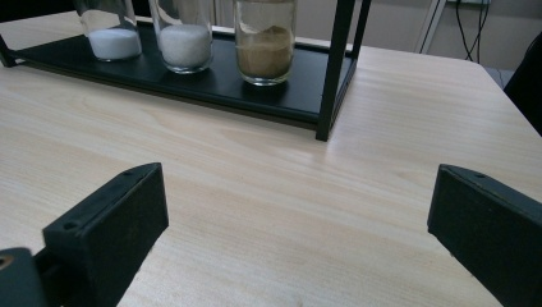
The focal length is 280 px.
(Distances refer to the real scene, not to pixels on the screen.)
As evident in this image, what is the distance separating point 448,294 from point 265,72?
0.223 m

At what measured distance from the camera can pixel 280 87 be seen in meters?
0.291

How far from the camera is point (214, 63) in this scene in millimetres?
340

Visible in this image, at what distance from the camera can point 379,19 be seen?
1453 mm

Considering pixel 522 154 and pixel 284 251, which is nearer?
pixel 284 251

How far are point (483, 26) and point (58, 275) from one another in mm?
1755

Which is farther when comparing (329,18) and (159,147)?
(329,18)

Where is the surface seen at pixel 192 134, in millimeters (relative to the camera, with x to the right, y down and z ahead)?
(-66, -15, 233)

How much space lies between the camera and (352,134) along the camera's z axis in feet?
0.798

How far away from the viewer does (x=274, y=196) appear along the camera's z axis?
0.591 feet

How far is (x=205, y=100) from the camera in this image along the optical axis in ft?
0.870

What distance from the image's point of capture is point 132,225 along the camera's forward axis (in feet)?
0.207

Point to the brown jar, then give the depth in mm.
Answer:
(265,42), 256 mm

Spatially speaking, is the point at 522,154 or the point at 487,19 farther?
the point at 487,19

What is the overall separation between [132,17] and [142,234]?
0.347 meters

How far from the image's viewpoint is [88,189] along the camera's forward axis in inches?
7.00

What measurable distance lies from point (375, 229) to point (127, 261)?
0.454 ft

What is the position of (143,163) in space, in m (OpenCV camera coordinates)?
(-0.092, 0.007, 0.202)
